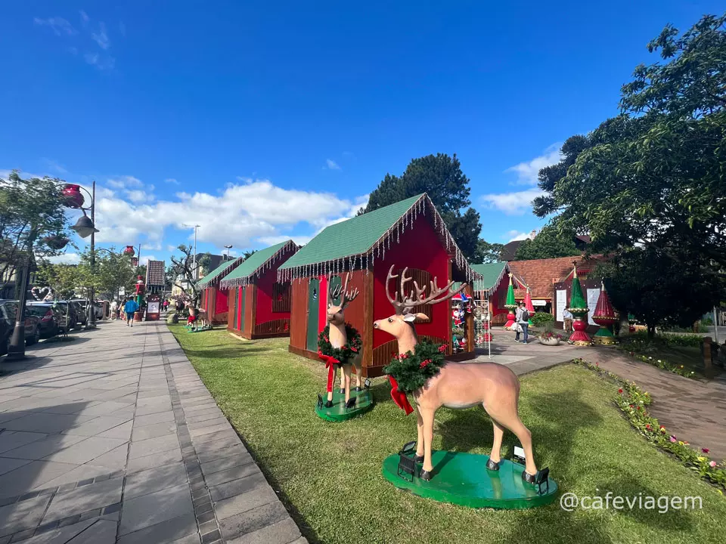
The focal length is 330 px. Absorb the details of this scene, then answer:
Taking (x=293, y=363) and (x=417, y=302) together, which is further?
(x=293, y=363)

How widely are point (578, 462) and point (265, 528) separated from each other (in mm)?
4349

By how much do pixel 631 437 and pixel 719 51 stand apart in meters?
12.7

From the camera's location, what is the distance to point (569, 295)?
2464cm

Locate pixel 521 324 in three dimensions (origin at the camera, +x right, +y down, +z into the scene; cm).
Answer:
(894, 296, 1841)

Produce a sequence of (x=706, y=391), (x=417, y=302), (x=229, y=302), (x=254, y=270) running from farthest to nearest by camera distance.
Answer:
(x=229, y=302)
(x=254, y=270)
(x=706, y=391)
(x=417, y=302)

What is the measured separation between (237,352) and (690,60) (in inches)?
765

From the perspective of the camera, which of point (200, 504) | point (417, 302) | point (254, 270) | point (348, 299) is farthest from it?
point (254, 270)

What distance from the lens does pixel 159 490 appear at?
376 cm

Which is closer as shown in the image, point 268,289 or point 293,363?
point 293,363

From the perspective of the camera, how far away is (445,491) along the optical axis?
11.8ft

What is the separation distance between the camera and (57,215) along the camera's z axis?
1180 cm

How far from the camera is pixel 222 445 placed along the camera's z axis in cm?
491

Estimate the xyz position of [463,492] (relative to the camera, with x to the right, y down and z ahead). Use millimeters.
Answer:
(1110, 2424, 3588)

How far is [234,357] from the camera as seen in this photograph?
488 inches

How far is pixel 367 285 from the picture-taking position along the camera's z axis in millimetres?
9539

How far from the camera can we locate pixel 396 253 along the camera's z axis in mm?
10367

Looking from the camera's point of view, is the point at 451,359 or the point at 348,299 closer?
the point at 348,299

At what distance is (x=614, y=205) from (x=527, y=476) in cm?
1232

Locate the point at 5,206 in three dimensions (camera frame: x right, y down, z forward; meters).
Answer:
(-11.50, -2.11, 10.51)

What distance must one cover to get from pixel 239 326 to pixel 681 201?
67.0 ft

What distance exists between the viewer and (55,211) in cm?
1163

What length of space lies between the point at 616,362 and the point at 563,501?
11.5 metres
